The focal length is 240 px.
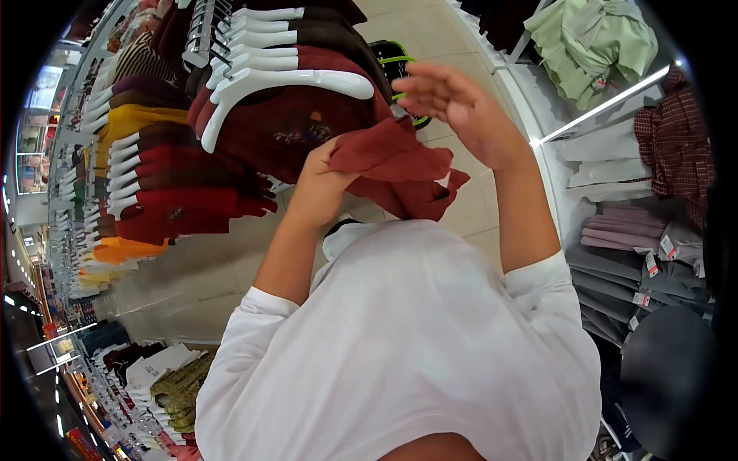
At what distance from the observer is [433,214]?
1.575 feet

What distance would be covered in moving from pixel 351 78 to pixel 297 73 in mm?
86

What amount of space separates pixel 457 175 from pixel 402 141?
0.527 metres

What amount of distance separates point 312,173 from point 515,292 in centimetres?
29.7

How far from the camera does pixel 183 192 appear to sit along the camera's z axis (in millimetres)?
567

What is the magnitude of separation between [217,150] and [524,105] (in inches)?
57.44

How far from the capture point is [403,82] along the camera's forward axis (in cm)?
20.7

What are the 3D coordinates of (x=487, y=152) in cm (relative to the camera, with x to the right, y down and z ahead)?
(13.4, -9.1, 21.3)

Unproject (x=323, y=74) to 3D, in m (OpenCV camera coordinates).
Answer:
(-0.061, -0.258, 0.303)

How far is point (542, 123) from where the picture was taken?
34.88 inches

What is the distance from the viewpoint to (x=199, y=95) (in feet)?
1.071

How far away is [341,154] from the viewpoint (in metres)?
0.207

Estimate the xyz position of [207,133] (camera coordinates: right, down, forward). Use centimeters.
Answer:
(-31.2, -21.3, 36.7)

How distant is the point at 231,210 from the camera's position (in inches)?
28.81

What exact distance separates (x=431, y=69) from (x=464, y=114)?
0.220 feet

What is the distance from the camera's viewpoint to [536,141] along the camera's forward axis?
3.191 ft

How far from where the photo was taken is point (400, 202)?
350 millimetres
